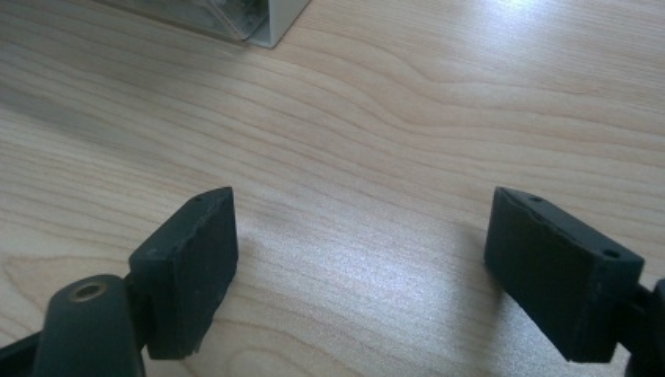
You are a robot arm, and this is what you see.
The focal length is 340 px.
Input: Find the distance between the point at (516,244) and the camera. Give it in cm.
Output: 7.9 cm
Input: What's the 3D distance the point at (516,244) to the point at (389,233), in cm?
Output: 3.8 cm
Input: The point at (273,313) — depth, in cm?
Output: 9.6 cm
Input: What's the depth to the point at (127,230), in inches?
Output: 4.3 in
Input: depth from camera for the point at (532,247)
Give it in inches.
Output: 2.9 in
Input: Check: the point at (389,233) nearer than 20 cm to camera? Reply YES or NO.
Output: YES
